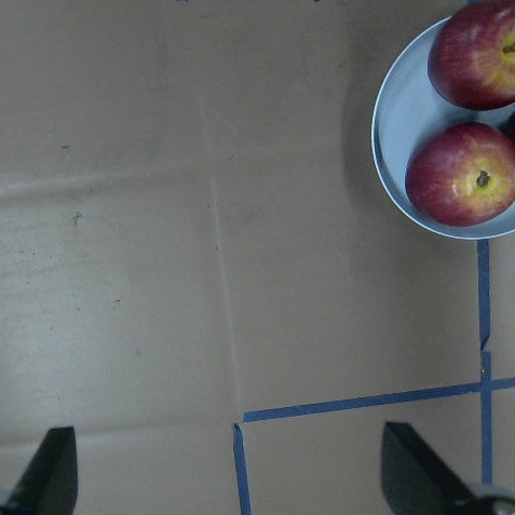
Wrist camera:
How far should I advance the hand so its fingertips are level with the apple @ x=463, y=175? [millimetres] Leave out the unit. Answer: 217
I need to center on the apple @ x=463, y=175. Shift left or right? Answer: right
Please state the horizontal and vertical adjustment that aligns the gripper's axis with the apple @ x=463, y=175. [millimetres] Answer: right: 186, up: 96
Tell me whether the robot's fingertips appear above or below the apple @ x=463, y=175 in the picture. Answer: below
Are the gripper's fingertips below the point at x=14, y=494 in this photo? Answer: no
